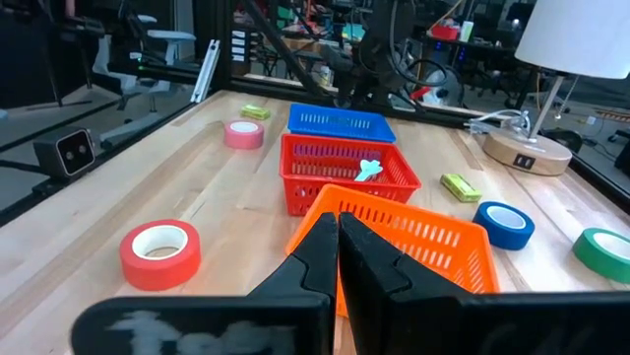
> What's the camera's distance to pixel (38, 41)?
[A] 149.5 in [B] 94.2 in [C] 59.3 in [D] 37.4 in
B
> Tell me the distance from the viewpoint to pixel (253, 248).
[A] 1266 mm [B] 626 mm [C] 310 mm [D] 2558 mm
C
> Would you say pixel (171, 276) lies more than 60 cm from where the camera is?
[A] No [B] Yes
A
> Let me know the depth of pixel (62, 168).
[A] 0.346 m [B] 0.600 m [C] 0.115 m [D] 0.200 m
A
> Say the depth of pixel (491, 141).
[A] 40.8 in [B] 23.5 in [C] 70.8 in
B
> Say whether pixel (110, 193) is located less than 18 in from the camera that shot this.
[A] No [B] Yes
B
